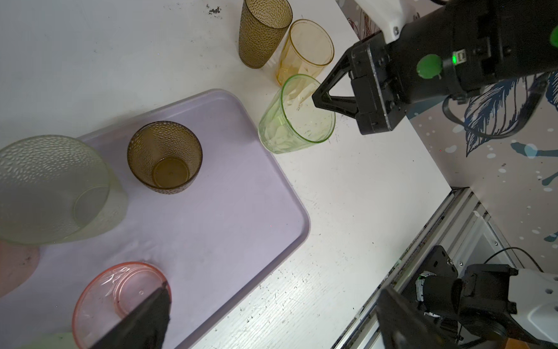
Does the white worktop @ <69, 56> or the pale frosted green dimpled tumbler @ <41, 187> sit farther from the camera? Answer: That's the white worktop.
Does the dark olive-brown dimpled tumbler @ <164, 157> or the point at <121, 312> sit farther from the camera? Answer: That's the dark olive-brown dimpled tumbler @ <164, 157>.
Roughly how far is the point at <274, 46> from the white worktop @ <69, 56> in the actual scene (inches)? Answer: About 11.5 in.
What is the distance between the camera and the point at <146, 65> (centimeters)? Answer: The camera is 32.3 cm from the point at <146, 65>.
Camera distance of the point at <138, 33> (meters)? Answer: Roughly 0.330 m.
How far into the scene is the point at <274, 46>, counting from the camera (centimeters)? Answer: Around 35.0 cm.
